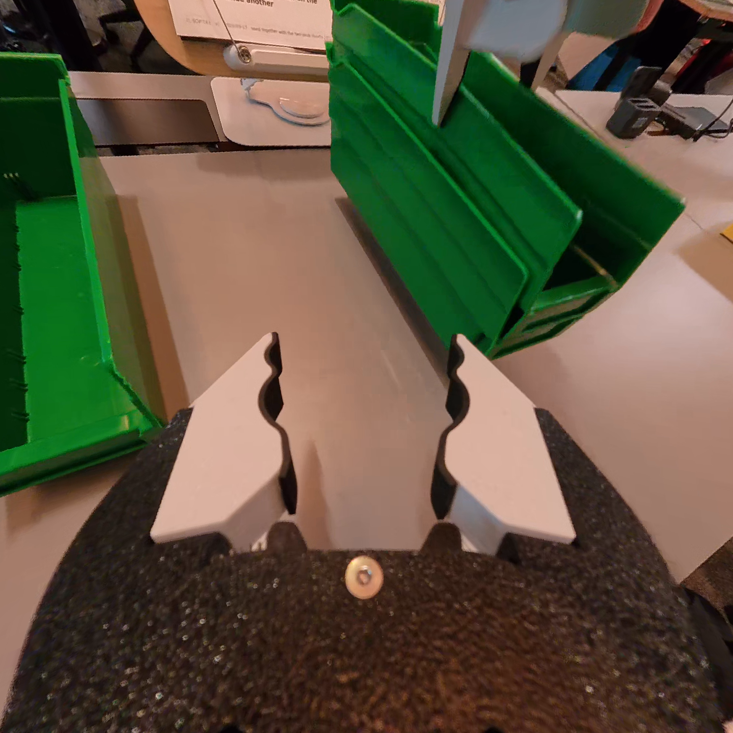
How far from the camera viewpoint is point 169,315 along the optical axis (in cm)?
26.6

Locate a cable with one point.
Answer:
(718, 131)

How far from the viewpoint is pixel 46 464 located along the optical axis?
168 mm

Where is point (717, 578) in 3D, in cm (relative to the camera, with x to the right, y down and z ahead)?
(112.7, 68.0, 98.7)

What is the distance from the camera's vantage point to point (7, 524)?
18.5cm

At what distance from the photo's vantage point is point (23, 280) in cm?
25.4

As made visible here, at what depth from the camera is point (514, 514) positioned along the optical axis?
0.06m

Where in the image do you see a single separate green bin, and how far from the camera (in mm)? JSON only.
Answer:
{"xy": [55, 309], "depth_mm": 248}

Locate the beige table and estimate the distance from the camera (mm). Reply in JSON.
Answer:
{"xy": [257, 257], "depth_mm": 312}

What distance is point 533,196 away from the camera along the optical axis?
0.15 m

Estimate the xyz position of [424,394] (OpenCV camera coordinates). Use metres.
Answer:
(0.053, 0.025, 0.277)

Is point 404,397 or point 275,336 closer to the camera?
point 275,336

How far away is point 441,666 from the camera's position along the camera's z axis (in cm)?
4.1

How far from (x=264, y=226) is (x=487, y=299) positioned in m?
0.26

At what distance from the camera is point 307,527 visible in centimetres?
21.4

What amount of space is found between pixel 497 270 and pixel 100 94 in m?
0.53

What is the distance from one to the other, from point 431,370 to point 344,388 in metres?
0.09

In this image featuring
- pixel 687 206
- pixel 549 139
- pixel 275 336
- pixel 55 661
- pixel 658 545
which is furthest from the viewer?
pixel 687 206

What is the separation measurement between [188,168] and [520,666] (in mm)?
465

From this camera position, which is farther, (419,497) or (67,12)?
(67,12)
